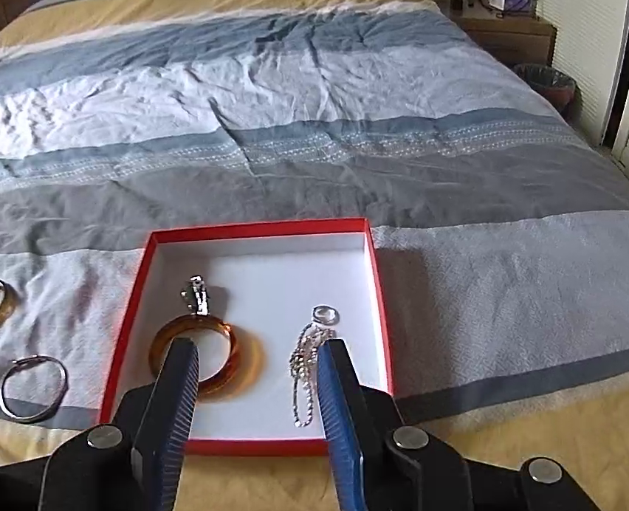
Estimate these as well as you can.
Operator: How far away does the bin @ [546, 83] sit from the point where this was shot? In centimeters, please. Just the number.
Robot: 144.5
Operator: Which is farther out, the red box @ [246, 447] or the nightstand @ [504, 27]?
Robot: nightstand
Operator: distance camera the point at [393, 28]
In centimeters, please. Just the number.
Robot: 100.1
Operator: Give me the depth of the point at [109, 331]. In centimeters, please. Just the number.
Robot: 37.7
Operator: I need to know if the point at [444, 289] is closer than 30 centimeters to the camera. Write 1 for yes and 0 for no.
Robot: 0
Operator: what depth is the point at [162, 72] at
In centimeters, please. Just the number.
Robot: 84.7
